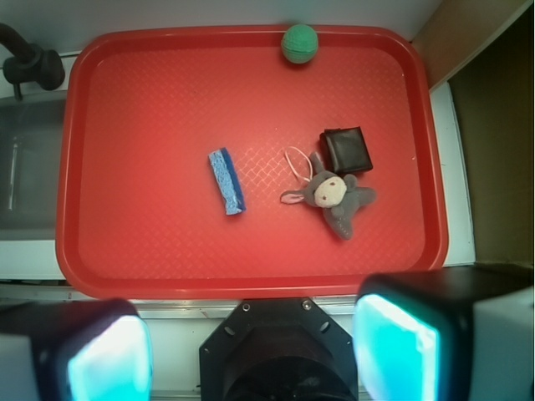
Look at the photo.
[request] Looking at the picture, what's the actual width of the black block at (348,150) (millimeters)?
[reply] 41 millimeters.
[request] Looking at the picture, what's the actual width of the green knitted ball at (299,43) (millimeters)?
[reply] 40 millimeters.
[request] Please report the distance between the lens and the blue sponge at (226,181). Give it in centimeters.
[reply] 27 centimeters.
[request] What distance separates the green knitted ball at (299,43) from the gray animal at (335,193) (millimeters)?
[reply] 166 millimeters.
